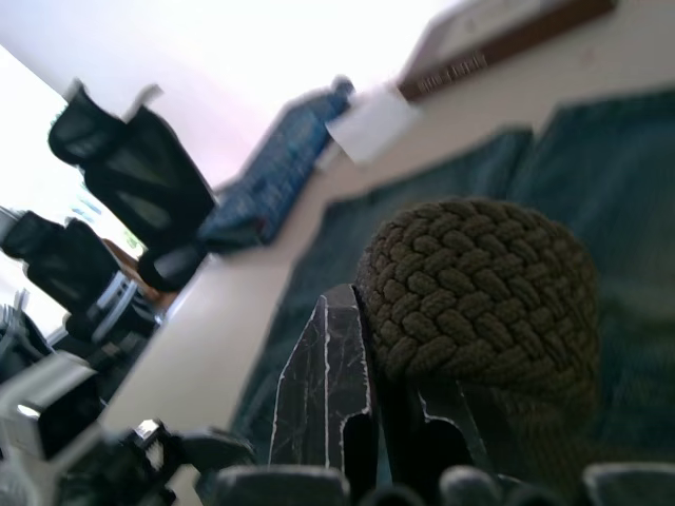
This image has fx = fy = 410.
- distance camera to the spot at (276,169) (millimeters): 712
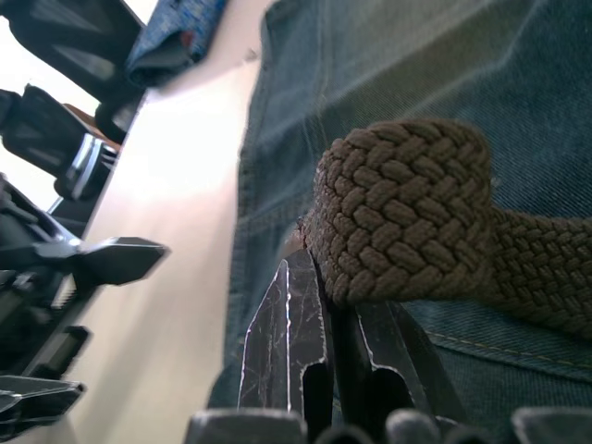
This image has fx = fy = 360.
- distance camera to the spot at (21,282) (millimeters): 186
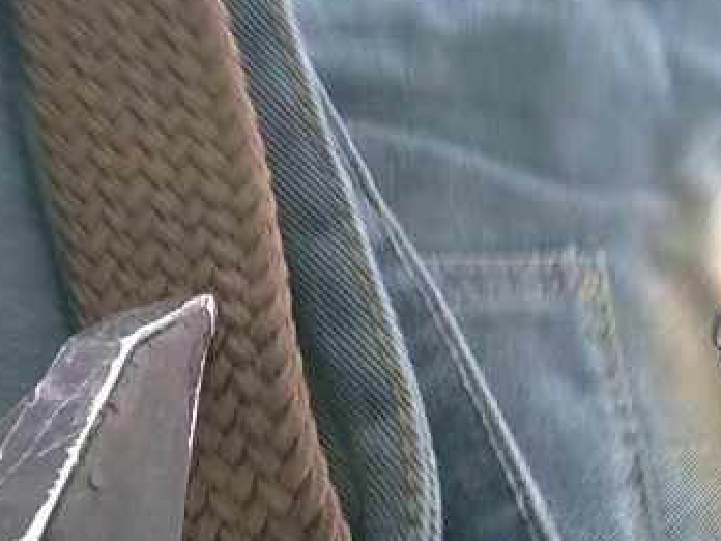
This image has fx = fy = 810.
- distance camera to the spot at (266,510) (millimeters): 106
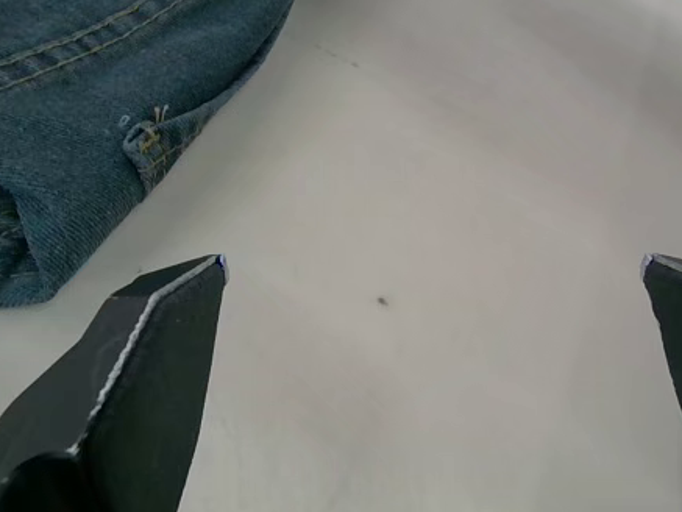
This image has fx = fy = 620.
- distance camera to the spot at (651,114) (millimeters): 292
